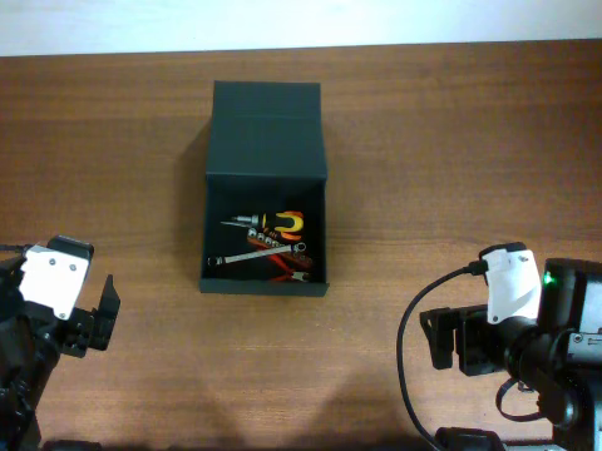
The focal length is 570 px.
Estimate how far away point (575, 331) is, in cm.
46.6
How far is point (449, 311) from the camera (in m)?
0.600
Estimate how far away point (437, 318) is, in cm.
59.9
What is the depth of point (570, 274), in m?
0.482
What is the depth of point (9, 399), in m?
0.470
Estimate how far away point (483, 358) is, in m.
0.591
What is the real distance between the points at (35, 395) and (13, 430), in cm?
6.0
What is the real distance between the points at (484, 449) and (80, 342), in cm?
48.8
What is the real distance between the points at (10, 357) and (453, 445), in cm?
51.8
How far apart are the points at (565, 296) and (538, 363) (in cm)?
6.7
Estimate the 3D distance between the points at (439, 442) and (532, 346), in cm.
24.4
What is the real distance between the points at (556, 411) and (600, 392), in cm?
3.6
